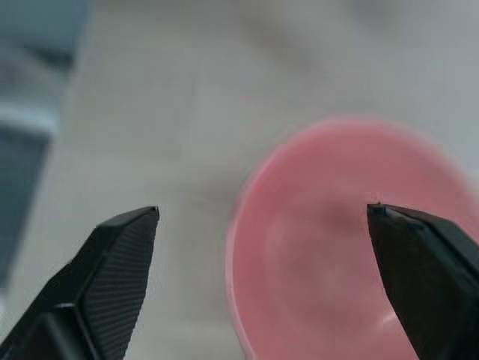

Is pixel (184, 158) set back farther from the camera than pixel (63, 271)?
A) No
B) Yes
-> B)
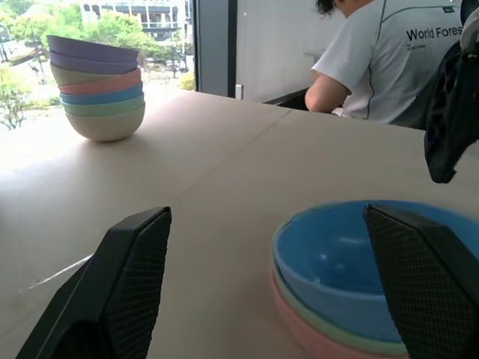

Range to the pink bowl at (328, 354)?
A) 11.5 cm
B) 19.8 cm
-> B)
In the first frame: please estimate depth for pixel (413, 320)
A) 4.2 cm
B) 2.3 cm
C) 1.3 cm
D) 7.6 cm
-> D)
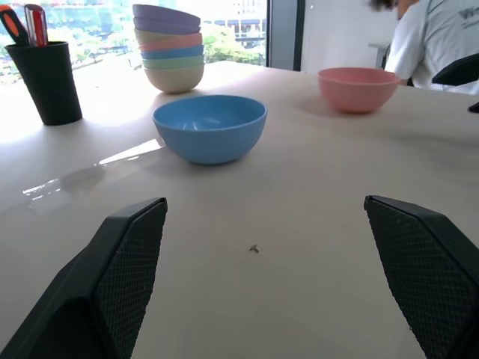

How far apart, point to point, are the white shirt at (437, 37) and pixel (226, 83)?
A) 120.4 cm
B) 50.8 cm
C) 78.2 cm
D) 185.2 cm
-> C)
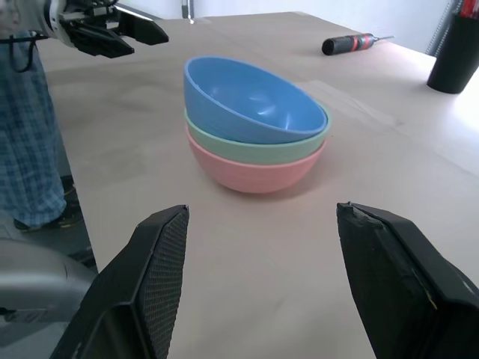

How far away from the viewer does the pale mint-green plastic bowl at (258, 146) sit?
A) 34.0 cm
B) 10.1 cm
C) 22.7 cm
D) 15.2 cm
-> C)
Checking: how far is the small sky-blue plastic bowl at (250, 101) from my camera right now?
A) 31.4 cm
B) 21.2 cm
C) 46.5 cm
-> A)
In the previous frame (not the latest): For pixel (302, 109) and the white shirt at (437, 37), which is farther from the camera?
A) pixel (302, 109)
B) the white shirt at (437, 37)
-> B)
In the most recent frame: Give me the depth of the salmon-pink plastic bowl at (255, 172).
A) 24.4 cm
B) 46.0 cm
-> A)
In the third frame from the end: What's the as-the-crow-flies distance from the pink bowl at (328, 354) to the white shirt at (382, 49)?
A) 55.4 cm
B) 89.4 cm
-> B)
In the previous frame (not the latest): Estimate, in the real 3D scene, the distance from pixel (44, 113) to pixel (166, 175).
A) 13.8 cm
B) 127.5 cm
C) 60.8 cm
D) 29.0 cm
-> D)
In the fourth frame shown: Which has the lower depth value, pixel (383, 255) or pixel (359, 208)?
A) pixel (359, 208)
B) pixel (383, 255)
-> B)
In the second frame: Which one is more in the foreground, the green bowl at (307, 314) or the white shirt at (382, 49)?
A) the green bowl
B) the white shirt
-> A)
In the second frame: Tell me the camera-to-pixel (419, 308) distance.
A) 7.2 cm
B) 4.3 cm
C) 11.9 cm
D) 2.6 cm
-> A)
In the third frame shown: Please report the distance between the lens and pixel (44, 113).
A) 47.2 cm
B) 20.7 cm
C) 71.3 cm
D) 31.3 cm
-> A)
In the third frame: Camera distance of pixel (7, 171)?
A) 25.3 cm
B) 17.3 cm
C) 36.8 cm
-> C)
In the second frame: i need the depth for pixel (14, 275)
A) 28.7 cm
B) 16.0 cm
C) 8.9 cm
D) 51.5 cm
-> A)
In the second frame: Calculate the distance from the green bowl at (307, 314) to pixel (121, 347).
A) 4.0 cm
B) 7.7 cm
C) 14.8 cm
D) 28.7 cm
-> C)
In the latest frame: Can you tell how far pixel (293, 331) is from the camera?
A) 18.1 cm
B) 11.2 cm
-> A)
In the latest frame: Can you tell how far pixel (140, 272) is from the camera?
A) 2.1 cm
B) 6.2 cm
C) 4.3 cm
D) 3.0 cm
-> B)
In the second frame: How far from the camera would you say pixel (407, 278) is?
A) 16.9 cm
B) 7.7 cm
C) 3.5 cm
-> B)
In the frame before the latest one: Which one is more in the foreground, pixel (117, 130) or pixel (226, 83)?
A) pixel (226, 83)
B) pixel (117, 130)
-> B)
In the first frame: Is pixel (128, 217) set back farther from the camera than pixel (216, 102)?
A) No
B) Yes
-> A)
